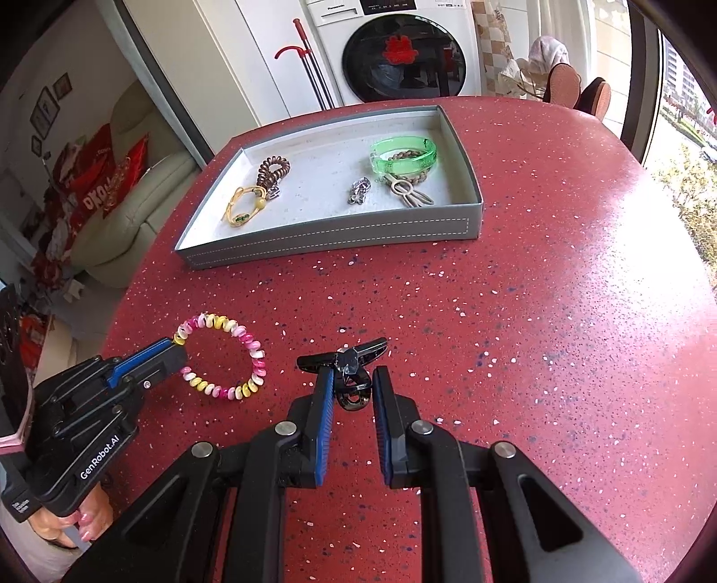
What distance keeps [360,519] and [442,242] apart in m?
0.199

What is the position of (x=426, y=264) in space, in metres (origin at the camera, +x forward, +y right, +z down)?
(0.196, 0.055, -0.031)

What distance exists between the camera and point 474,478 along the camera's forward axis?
6.3 cm

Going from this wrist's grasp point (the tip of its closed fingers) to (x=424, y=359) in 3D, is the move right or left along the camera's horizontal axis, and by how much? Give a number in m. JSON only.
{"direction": "right", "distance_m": 0.044}

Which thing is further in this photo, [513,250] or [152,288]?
[152,288]

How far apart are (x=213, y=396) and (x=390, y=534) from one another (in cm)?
15.2

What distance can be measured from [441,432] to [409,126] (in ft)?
1.155

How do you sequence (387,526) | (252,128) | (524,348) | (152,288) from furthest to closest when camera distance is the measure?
(252,128) > (152,288) > (524,348) > (387,526)

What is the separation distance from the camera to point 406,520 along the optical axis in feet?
0.383

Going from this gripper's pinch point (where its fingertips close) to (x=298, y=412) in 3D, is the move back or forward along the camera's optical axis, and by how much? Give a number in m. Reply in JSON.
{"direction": "back", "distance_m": 0.039}

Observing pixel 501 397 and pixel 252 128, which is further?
pixel 252 128

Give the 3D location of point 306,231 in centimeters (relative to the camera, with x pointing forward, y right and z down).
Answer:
(20.6, -3.4, -5.8)

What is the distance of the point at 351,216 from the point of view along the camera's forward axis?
0.620 ft

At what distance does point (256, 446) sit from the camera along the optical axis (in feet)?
0.227

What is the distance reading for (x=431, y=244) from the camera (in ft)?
0.668

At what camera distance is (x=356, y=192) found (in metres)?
0.241

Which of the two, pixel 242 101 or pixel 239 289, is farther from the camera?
pixel 242 101

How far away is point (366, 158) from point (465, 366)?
0.810 feet

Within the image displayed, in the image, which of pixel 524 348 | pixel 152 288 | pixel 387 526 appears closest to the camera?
pixel 387 526

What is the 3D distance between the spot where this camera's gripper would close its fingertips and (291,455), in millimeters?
62

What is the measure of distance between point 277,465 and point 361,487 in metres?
0.096

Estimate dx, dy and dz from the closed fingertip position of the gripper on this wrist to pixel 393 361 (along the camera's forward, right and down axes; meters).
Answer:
(0.038, 0.025, -0.002)

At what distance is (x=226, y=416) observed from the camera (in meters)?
0.177

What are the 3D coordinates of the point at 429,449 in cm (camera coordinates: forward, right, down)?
(6.9, 2.2, 4.0)

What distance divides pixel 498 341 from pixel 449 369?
0.121ft

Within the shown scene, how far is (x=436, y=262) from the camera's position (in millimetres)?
195

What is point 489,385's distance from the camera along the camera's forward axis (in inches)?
5.63
